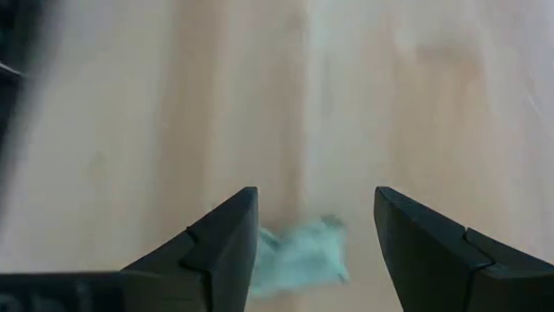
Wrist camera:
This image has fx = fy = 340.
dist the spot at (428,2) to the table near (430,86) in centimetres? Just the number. 5.2
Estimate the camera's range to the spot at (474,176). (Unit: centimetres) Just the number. 15.2
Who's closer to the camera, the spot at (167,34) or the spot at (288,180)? spot at (288,180)
